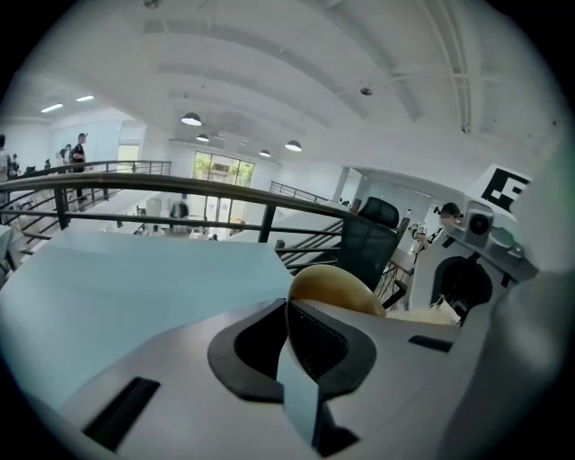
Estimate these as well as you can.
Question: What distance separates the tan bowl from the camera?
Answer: 134 mm.

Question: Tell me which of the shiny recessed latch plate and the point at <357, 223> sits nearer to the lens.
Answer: No shiny recessed latch plate in view.

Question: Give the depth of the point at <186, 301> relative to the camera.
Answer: 313 mm.

